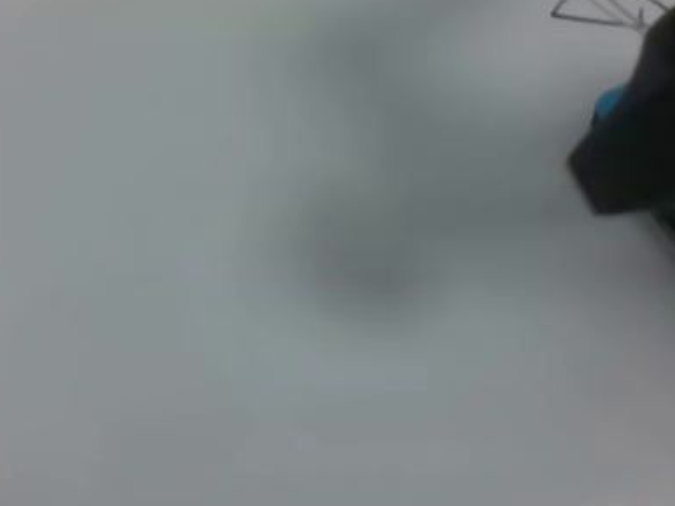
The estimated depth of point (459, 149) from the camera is 416 mm.
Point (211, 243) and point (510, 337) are 113 mm apart.
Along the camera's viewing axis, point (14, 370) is 363 mm out.
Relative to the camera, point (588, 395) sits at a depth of 356 mm.
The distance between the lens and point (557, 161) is 414 mm.
